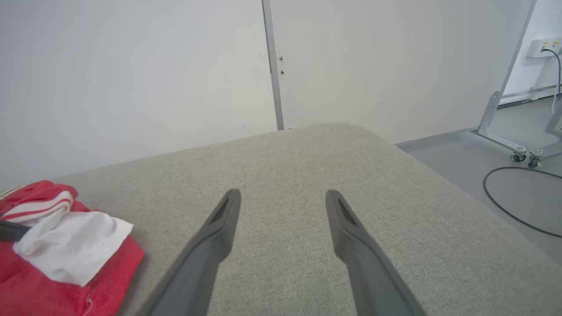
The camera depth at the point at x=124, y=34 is 459 millimeters.
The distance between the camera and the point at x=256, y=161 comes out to 343 millimeters.
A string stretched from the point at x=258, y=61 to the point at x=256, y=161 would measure 345 millimeters.
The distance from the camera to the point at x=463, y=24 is 666 millimeters.
